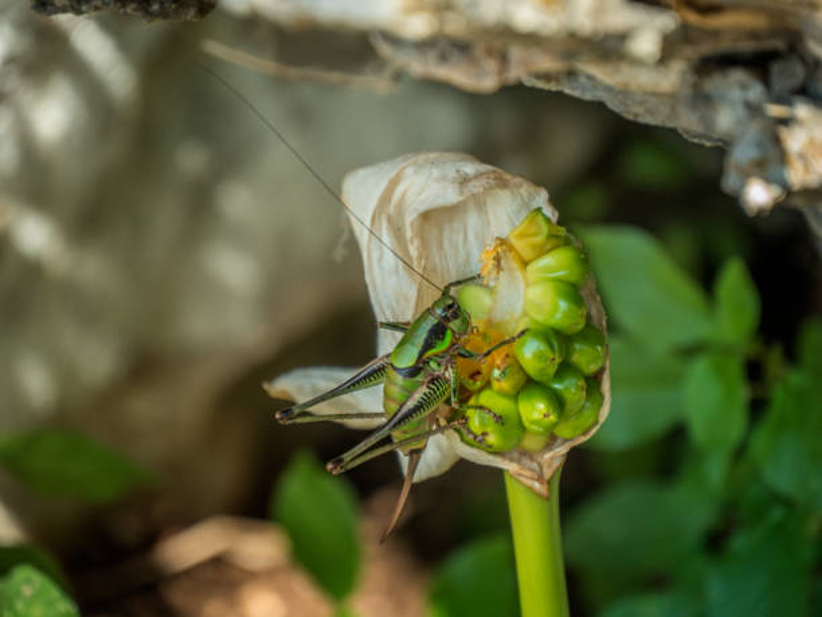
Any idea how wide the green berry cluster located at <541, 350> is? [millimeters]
17mm
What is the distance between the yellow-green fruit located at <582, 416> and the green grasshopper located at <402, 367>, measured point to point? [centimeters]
2.9cm
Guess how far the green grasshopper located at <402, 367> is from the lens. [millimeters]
166mm
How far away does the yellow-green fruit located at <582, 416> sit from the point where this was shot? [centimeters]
14.6cm
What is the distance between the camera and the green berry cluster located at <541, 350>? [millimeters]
142mm
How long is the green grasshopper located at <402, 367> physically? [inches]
2.4in
